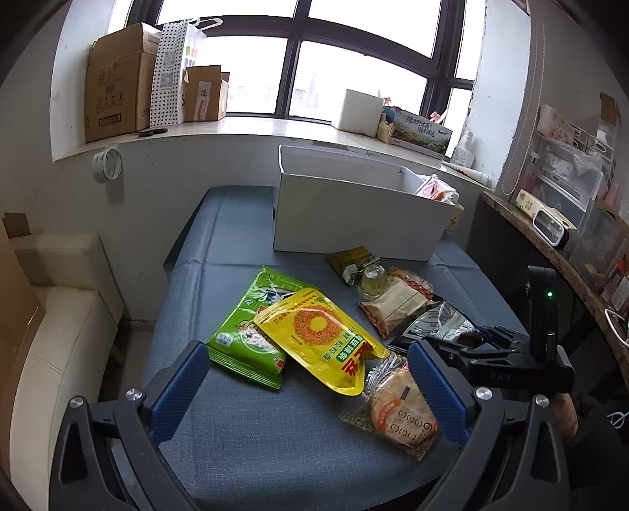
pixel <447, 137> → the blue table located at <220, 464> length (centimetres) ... 119.6
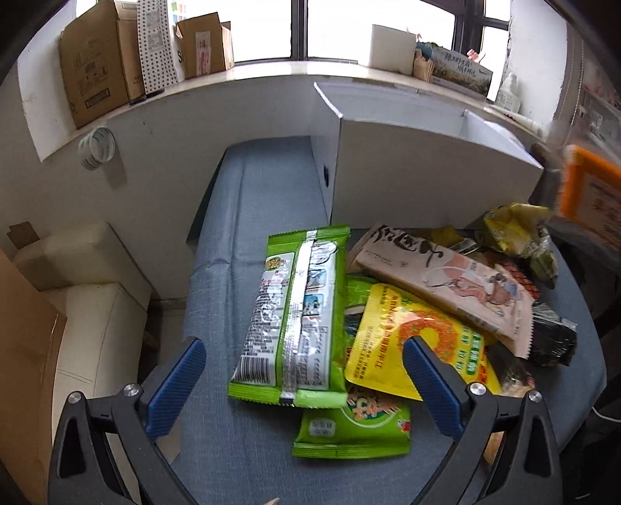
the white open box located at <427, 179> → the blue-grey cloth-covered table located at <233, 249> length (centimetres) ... 20.4
